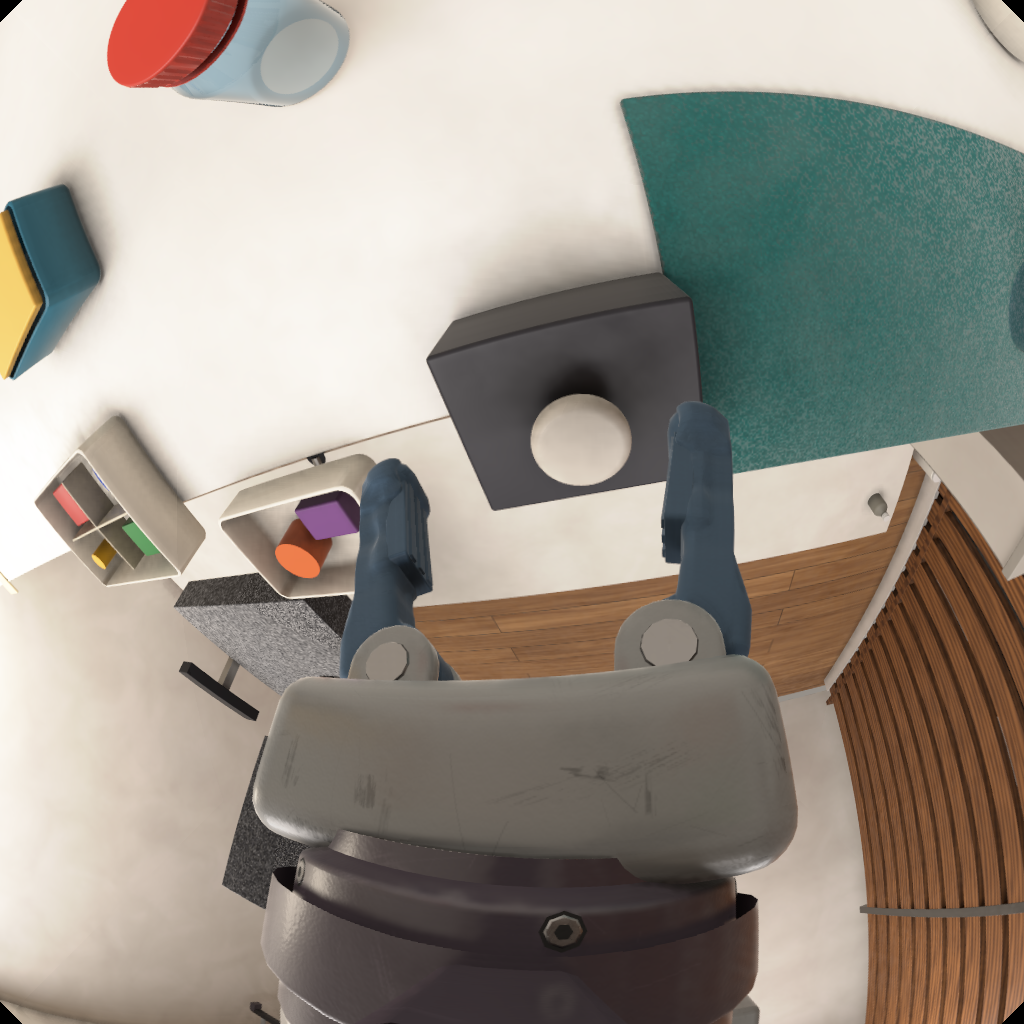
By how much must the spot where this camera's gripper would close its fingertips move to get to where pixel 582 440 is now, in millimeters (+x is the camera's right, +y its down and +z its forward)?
(16, -9, 22)

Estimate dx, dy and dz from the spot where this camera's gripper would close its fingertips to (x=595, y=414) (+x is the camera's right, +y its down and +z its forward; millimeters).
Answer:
(19, -17, 14)

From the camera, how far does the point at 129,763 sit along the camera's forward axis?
123.7 centimetres

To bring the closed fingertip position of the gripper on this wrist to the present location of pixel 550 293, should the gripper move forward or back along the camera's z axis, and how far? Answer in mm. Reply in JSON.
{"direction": "forward", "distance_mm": 53}

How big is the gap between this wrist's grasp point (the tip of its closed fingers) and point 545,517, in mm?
1090

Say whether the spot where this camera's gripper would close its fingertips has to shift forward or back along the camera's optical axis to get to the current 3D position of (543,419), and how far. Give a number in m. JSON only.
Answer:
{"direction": "forward", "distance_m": 0.020}

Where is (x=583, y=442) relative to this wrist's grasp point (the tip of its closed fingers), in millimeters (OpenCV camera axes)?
(17, -8, 22)

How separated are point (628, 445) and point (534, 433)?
0.109 ft

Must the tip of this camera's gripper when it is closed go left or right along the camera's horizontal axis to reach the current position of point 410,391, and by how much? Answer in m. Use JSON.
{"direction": "left", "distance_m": 0.062}

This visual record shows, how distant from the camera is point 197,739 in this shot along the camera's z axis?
5.567 ft

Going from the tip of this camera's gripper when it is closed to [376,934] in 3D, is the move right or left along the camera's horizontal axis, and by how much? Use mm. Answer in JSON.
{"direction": "left", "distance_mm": 19}

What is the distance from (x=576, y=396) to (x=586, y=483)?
1.33 inches

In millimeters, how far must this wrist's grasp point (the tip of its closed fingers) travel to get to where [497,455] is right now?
58

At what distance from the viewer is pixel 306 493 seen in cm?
22.5

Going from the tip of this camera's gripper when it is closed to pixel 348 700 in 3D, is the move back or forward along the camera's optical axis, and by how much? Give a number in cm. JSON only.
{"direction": "back", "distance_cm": 6.9}

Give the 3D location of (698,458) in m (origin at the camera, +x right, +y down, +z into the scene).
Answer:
(0.043, -0.012, 0.091)

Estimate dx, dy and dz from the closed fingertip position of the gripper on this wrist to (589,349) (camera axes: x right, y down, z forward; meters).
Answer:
(0.020, -0.042, 0.021)

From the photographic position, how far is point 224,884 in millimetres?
637

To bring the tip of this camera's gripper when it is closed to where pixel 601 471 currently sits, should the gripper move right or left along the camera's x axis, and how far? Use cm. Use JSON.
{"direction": "right", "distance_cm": 2.4}

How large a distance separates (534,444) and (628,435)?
0.108 feet
